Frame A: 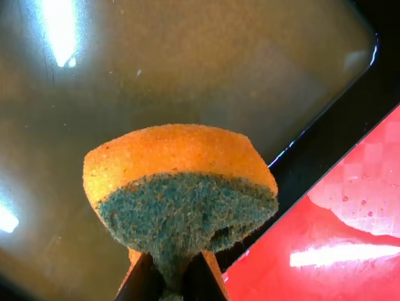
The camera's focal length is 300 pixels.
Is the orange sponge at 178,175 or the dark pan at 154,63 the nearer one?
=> The nearer to the camera, of the orange sponge at 178,175 and the dark pan at 154,63, is the orange sponge.
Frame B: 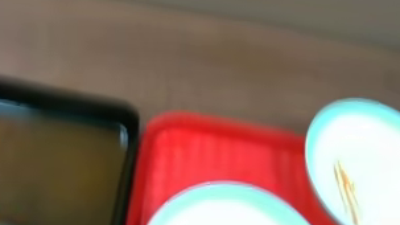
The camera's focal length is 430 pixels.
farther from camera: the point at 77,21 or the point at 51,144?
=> Of the pair the point at 77,21 and the point at 51,144, the one farther out is the point at 77,21.
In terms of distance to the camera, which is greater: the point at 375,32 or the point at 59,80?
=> Of the point at 375,32 and the point at 59,80, the more remote from the camera is the point at 375,32.
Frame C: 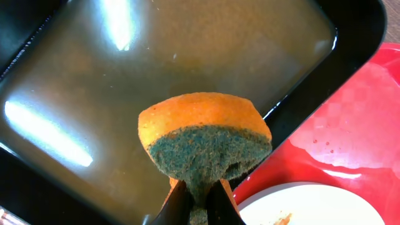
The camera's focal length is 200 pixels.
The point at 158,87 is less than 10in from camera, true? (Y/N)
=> Y
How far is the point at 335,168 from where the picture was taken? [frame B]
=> From where the picture was taken, the point at 335,168 is about 19in away.
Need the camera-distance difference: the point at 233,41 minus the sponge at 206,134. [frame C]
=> From the camera, the point at 233,41 is more distant than the sponge at 206,134 by 4in.
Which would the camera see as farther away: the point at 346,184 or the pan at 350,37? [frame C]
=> Of the point at 346,184 and the pan at 350,37, the camera is farther from the point at 346,184.
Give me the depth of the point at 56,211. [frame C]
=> In camera coordinates, the point at 56,211 has a depth of 6in.
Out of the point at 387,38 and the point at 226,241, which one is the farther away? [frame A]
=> Ranking the point at 387,38 and the point at 226,241 by depth, the farther comes out as the point at 387,38.
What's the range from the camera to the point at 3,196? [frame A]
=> The distance from the camera to the point at 3,196 is 6in.
